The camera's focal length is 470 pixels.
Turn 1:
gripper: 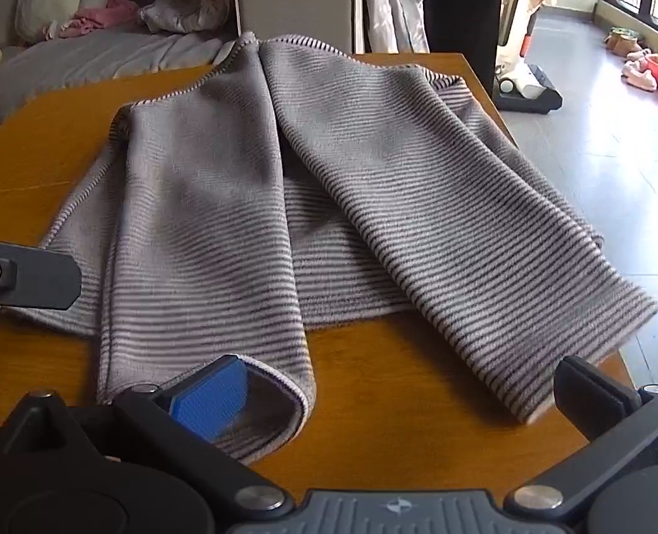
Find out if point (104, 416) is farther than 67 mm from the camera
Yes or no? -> Yes
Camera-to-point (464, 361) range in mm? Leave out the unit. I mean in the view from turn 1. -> 183
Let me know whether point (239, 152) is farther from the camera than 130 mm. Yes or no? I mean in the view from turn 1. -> Yes
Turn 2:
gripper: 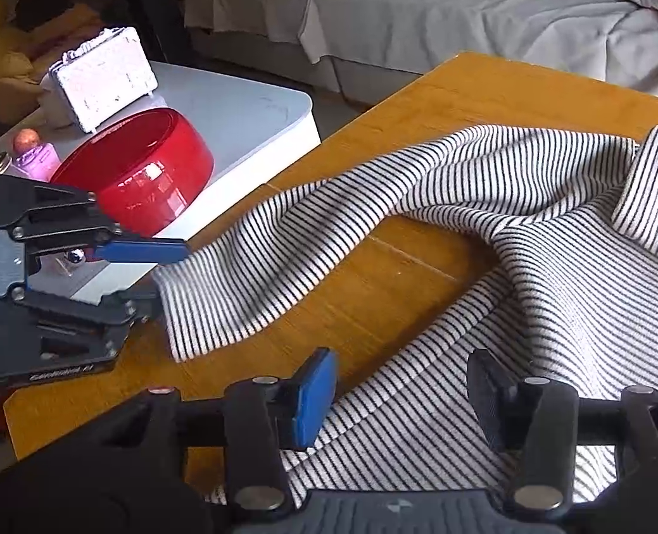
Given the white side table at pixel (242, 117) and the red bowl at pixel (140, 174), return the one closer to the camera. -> red bowl
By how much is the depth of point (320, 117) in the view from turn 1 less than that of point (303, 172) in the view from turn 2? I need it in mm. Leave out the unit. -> 53
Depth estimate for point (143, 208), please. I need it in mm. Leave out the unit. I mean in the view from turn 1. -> 261
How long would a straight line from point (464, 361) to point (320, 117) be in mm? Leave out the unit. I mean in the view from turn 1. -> 197
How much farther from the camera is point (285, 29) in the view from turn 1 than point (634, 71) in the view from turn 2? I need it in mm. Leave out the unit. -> 229
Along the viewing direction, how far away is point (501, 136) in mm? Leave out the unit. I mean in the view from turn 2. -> 281
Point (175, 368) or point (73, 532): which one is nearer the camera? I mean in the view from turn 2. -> point (73, 532)
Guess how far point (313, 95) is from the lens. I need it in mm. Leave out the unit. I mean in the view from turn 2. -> 1579
